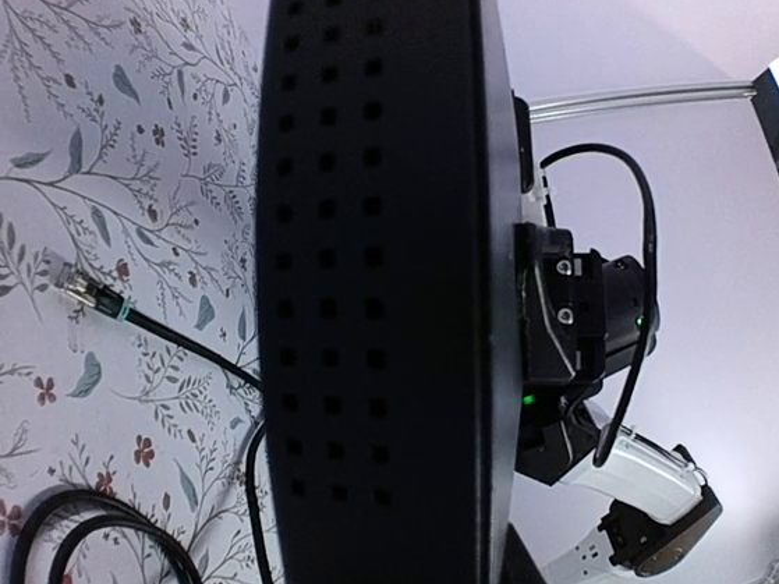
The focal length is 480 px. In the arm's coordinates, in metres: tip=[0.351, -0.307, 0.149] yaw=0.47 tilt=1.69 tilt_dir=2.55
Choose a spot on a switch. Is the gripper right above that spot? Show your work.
Switch: pixel (375, 321)
Going straight down, the gripper lands at: (2, 563)
Gap right in the image ≈ -0.046 m, after correcting for the viewing angle (in raw pixels, the point is right of the landing spot)
Gap up in the image ≈ -0.051 m, after correcting for the viewing angle (in raw pixels, the point is above the landing spot)
Image right, in the arm's axes = (cos(yaw), sin(yaw)) = (cos(0.47), sin(0.47)) = (0.892, 0.453)
Image up, in the arm's axes = (-sin(yaw), cos(yaw)) = (-0.453, 0.892)
Move = gap right × image right + gap up × image up = -0.046 × (0.892, 0.453) + (-0.051) × (-0.453, 0.892) = (-0.018, -0.066) m
Goal = tip + move = (0.351, -0.307) + (-0.018, -0.066) = (0.333, -0.373) m
Length of the move = √((-0.018)² + (-0.066)²) = 0.068 m
Lined up (within 0.02 m)? 0.068 ≥ 0.02, so no
